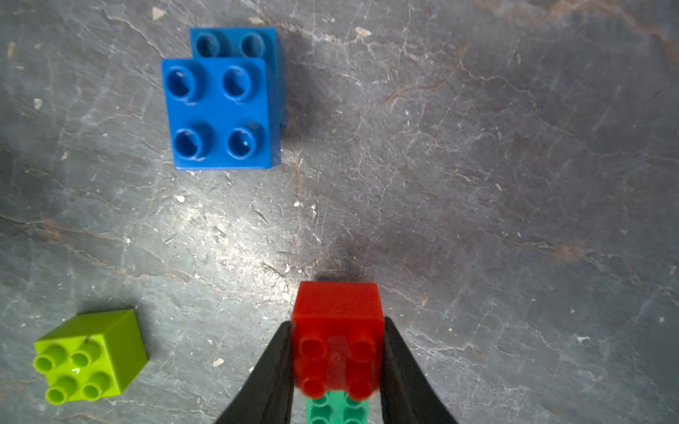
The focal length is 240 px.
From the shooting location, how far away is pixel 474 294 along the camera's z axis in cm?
13.3

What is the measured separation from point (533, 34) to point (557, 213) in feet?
0.27

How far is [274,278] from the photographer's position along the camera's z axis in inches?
4.98

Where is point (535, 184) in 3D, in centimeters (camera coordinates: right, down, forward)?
(10.4, -1.0, 12.3)

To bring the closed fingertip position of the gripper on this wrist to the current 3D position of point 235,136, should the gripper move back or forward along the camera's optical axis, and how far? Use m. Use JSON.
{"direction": "back", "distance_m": 0.021}

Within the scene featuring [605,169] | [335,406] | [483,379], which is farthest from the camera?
[483,379]

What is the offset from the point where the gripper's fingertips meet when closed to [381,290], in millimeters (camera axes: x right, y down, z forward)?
(25, -8, 35)

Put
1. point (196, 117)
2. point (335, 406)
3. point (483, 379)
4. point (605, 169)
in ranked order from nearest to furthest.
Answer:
point (196, 117) → point (335, 406) → point (605, 169) → point (483, 379)

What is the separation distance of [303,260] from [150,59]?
0.364ft

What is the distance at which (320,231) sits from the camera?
12.3 cm

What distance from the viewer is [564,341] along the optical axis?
14.1 centimetres

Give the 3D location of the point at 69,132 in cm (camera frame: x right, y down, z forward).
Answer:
(-12.3, -3.1, 11.0)

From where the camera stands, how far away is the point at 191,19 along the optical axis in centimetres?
10.3

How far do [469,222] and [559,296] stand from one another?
2.78 inches

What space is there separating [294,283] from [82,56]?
0.14m

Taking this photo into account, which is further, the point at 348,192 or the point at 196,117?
the point at 348,192

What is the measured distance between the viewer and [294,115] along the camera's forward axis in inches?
4.41

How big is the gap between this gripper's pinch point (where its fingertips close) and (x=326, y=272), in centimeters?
3.7

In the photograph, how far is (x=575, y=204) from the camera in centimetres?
12.5

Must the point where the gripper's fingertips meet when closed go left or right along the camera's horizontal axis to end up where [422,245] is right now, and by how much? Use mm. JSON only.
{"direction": "right", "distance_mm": 46}

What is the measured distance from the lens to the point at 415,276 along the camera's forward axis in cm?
12.9

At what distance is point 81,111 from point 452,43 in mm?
172

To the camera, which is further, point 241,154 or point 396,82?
point 396,82

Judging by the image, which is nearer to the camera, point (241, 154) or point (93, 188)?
point (241, 154)

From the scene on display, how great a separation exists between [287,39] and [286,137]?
40 millimetres

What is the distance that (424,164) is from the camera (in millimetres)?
119

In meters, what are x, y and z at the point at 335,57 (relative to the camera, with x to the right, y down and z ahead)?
(0.000, -0.063, 0.108)
